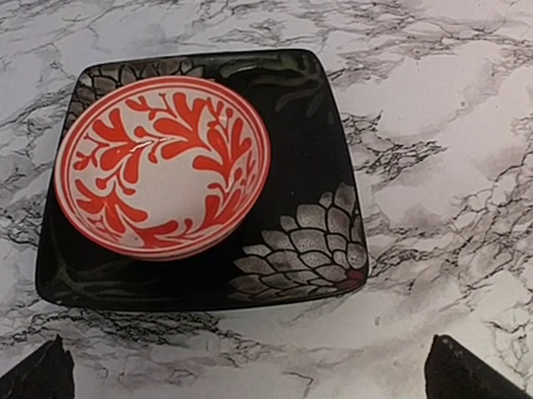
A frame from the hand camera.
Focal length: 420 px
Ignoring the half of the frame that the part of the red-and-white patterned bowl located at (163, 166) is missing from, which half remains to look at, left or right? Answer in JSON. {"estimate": "left"}
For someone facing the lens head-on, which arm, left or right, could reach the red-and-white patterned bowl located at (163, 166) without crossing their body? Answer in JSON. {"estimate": "right"}
